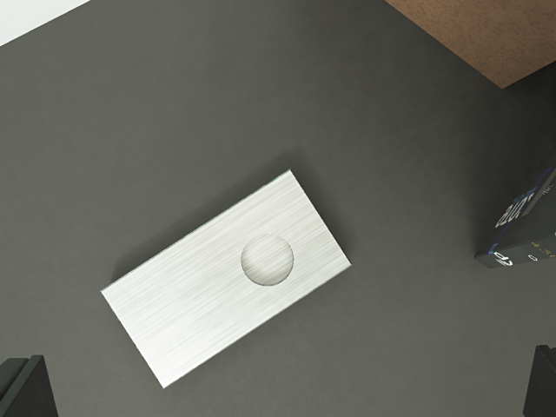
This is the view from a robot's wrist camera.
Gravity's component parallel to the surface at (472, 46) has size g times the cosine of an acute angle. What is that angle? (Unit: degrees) 0°
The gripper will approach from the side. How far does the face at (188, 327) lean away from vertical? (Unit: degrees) 90°
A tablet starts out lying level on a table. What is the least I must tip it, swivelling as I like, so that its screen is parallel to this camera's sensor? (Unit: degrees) 3°
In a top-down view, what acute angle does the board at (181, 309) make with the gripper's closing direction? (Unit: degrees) 32°
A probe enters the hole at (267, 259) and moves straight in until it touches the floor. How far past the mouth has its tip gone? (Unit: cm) 0.5 centimetres
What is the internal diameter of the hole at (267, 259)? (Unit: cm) 1.8 centimetres
